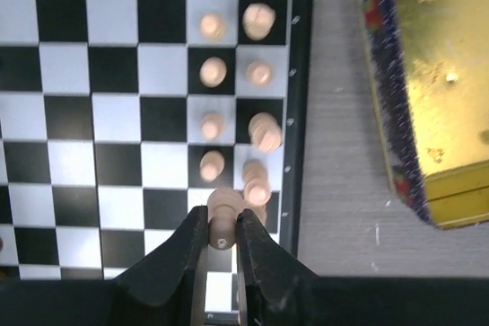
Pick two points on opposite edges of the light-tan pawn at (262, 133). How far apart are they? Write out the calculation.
True size ≈ 1.6 cm
Endpoints: (251, 139), (278, 126)
Size in the image = sqrt((278 - 251)^2 + (139 - 126)^2) = 30 px
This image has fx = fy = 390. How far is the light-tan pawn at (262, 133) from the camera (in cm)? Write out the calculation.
Distance from the camera = focal length * true size / size in the image = 390 * 1.6 / 30 = 20.8 cm
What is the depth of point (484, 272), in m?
0.29
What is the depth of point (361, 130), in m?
0.27
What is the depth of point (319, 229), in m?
0.29
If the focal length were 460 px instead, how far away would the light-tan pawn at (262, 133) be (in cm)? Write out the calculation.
Distance from the camera = focal length * true size / size in the image = 460 * 1.6 / 30 = 24.5 cm
